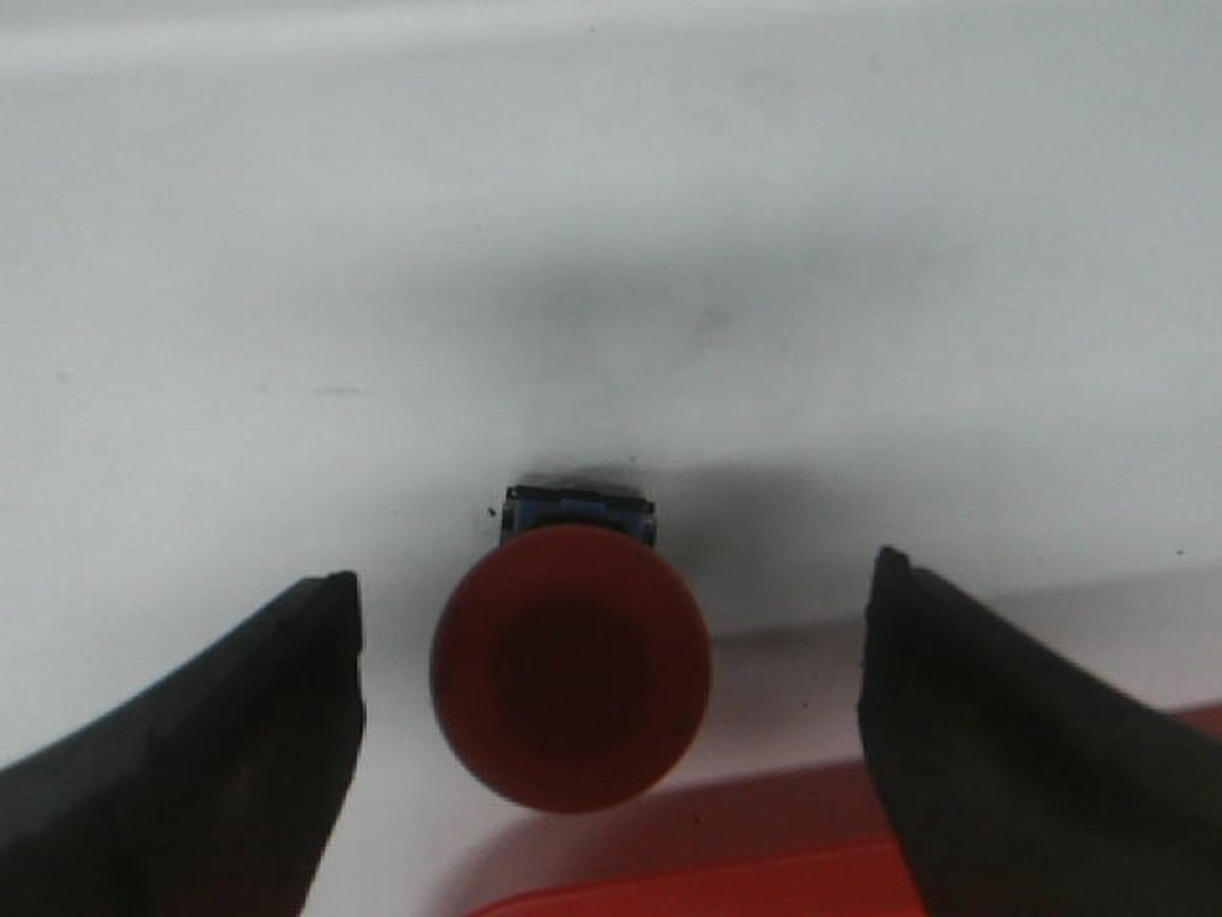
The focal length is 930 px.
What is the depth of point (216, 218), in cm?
19.8
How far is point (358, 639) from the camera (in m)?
0.11
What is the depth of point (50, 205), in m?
0.20
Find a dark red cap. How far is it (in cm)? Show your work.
Location: (569, 669)
Endpoints: (570, 524), (570, 810)
Apparent size = 810 - 524 = 286 px
Real size ~ 3.9 cm
Depth = focal length * real size / apparent size = 930 * 3.9 / 286 = 12.7 cm
